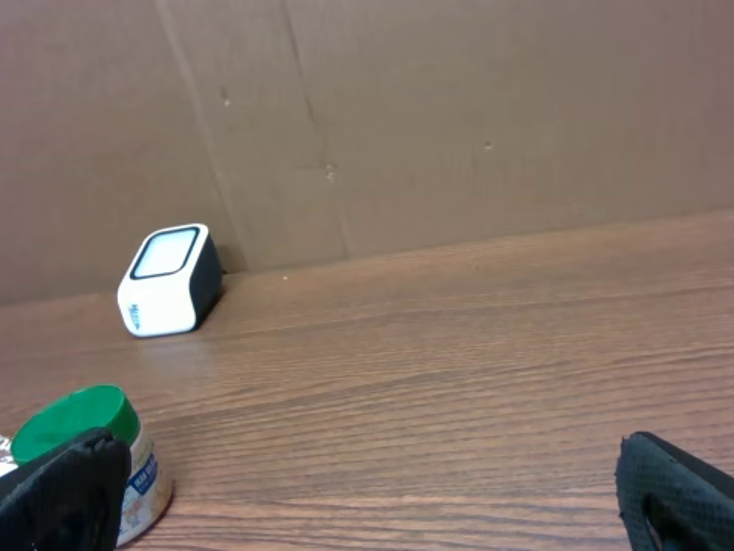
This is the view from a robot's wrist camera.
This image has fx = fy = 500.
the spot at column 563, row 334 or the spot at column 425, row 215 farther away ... spot at column 425, row 215
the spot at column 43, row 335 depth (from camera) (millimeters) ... 652
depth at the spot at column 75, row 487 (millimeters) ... 82
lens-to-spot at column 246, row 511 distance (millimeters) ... 322
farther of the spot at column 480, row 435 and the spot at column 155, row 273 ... spot at column 155, row 273
